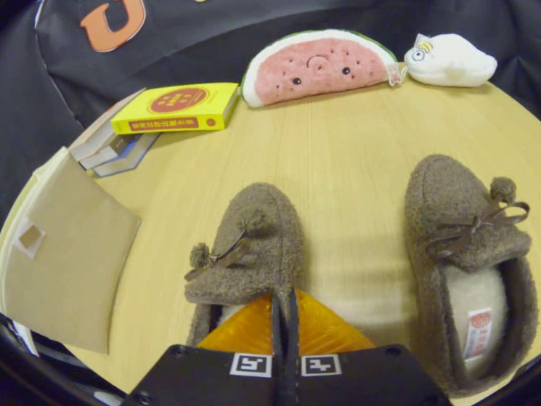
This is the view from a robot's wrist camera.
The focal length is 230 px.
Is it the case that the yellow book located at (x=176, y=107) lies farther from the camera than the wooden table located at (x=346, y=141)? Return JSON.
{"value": true}
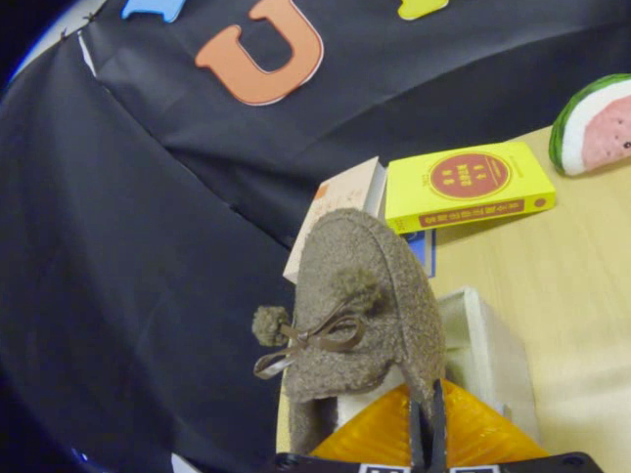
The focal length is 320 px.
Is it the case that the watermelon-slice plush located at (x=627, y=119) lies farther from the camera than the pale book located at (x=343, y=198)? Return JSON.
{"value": false}
